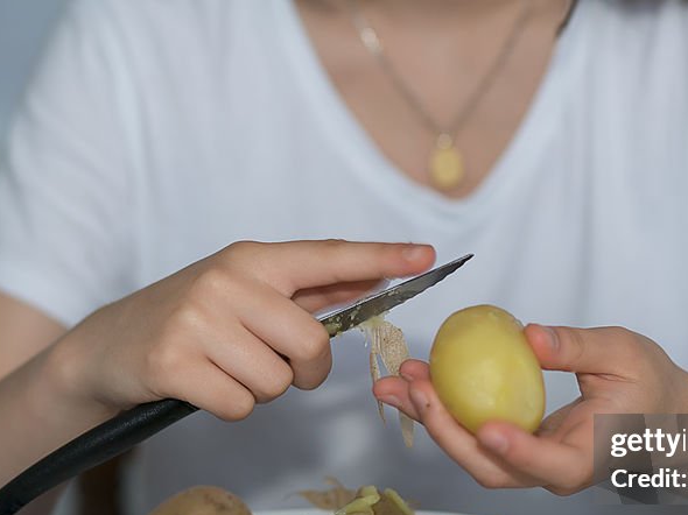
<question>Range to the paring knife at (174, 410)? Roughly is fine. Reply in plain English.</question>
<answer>82 centimeters from the camera.</answer>
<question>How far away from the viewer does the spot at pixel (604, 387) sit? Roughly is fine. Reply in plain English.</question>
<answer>It's about 78 centimeters away.</answer>
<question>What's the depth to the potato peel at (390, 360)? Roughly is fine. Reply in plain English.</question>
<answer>It's 83 centimeters away.</answer>
